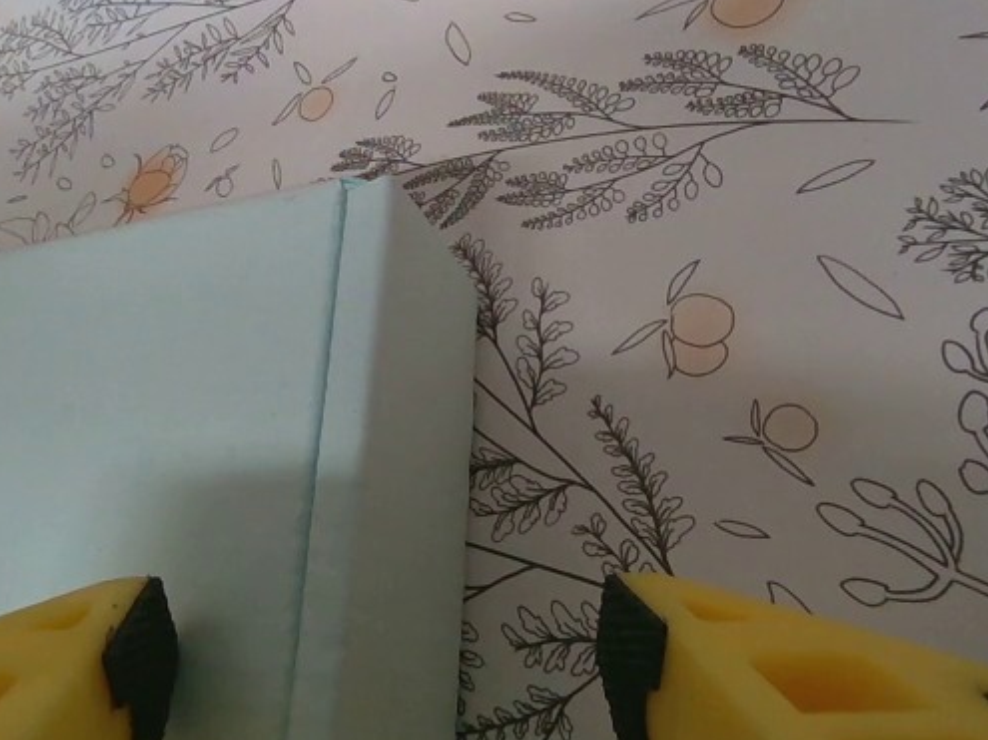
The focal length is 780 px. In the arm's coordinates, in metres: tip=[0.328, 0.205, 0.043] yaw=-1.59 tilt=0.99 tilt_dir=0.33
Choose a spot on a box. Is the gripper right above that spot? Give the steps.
Box: pixel (34, 455)
Spot straight below the gripper: (388, 613)
Gap right in the image ≈ -0.052 m
Gap up in the image ≈ 0.024 m
Image right, in the arm's axes = (cos(yaw), sin(yaw)) = (cos(-1.59), sin(-1.59)) = (-0.019, -1.000)
Image up, in the arm's axes = (-sin(yaw), cos(yaw)) = (1.000, -0.019)
Move = gap right · image right + gap up · image up = -0.052 · (-0.019, -1.000) + 0.024 · (1.000, -0.019) = (0.025, 0.052) m
New position = tip + move = (0.328, 0.205) + (0.025, 0.052) = (0.353, 0.257) m
Length of the move = √(0.025² + 0.052²) = 0.058 m
Lined up (within 0.02 m)? 0.058 ≥ 0.02, so no
